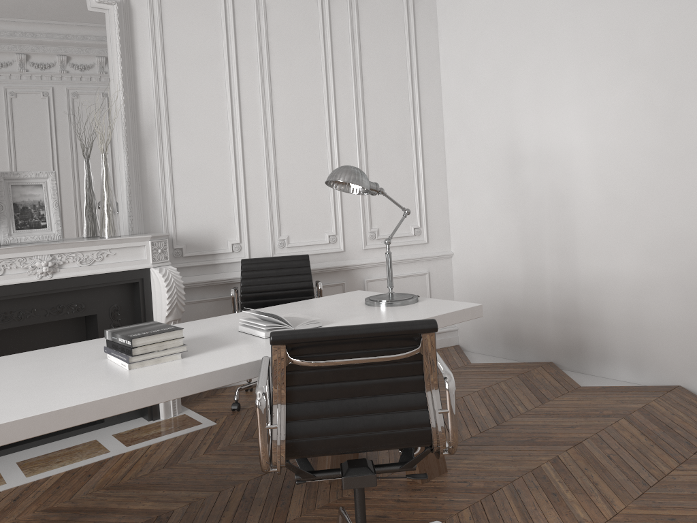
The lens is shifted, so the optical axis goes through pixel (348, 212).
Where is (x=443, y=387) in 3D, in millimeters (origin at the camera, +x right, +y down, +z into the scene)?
(630, 1161, 3990)

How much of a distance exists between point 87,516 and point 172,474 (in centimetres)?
44

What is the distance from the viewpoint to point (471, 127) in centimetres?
488

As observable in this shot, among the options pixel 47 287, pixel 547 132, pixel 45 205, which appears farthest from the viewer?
pixel 547 132

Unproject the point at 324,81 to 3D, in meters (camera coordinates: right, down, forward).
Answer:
(-0.19, -1.01, 4.65)

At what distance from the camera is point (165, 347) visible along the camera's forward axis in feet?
6.91

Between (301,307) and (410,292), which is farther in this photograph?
(410,292)

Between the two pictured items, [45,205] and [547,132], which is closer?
[45,205]

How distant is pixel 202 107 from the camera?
429 centimetres

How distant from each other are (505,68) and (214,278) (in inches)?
105

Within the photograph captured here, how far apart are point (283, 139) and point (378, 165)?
2.69 ft

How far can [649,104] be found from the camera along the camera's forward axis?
3.79 metres

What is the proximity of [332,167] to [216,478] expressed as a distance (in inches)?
98.0

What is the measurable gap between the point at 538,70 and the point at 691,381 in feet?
7.54

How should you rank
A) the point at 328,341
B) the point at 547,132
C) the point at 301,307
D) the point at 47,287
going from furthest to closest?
the point at 547,132 > the point at 47,287 > the point at 301,307 > the point at 328,341

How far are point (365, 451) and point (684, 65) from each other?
312cm

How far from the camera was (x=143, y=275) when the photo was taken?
3.67 m

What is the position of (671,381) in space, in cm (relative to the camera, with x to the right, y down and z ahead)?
(203, 106, 378)

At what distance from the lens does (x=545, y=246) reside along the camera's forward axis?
14.5 ft

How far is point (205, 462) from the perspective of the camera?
9.97ft

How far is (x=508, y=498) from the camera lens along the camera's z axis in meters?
2.50

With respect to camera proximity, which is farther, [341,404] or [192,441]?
[192,441]

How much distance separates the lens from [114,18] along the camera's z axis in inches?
156
